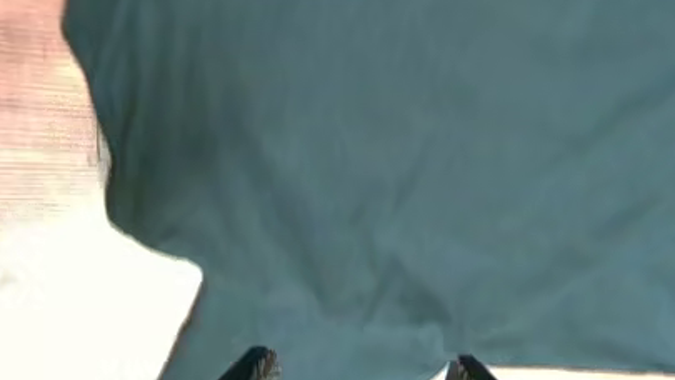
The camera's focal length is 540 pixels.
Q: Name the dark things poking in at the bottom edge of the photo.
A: Probably the gripper's fingertips.
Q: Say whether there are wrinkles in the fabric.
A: Yes, the fabric has some wrinkles.
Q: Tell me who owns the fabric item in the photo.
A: I can't tell who owns it from the photo.
Q: Camera-to-point at <139, 322> range in millimeters? No need to be exact. Use a full sentence.
A: The point at <139, 322> appears at a camera distance of 309 millimetres.
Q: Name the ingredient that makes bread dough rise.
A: Yeast.
